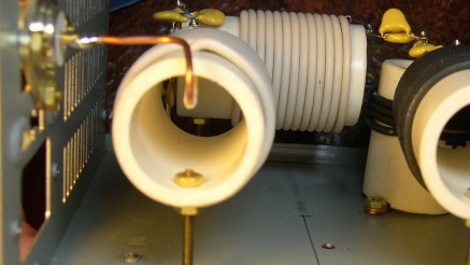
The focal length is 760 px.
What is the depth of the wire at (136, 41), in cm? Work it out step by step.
Endpoints: (78, 38), (197, 104)
Physical size ≈ 2.9 cm
Apparent size = sqrt((197 - 78)^2 + (104 - 38)^2) = 136 px
Distance from the camera = focal length * physical size / apparent size = 760 * 2.9 / 136 = 16.2 cm
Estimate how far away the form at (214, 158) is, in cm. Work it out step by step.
Endpoints: (193, 28), (193, 208)
Physical size ≈ 4.7 cm
Apparent size = 208 - 28 = 180 px
Distance from the camera = focal length * physical size / apparent size = 760 * 4.7 / 180 = 19.8 cm
